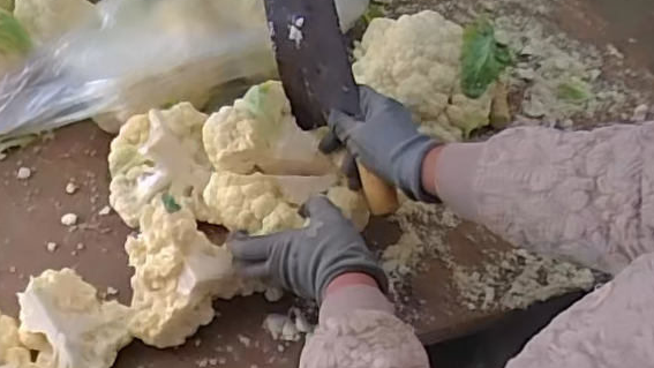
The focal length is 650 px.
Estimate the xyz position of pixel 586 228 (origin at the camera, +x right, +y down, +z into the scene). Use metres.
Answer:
(0.184, 0.032, 0.455)

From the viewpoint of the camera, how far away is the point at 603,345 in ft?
0.89

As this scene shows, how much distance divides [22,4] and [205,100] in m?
0.27

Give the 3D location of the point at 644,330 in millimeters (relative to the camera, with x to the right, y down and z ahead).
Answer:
(116, 53, 233)

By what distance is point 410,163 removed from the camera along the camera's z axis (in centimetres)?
58.2

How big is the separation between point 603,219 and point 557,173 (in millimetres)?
48

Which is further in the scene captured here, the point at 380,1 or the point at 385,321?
the point at 380,1

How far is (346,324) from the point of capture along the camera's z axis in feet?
1.45

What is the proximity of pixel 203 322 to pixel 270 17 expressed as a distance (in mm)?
312

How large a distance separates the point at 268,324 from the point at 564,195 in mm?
325

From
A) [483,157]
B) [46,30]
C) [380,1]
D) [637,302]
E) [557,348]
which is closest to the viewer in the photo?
[637,302]

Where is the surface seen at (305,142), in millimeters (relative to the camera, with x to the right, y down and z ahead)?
(-23, -43, 674)

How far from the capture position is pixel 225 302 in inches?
26.20

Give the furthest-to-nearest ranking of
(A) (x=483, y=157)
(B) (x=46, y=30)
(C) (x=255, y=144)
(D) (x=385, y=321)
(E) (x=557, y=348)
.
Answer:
1. (B) (x=46, y=30)
2. (C) (x=255, y=144)
3. (A) (x=483, y=157)
4. (D) (x=385, y=321)
5. (E) (x=557, y=348)

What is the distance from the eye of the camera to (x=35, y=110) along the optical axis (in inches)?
30.20

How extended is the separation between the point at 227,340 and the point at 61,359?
0.15m

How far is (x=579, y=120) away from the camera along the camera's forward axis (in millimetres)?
783

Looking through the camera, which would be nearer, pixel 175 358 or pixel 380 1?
pixel 175 358

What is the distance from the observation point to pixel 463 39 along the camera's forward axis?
2.373 ft

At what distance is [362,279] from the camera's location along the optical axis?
1.713 feet

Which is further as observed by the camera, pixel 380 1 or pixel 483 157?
pixel 380 1

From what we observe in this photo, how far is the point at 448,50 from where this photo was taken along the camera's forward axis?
28.29 inches

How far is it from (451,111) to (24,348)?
498 millimetres
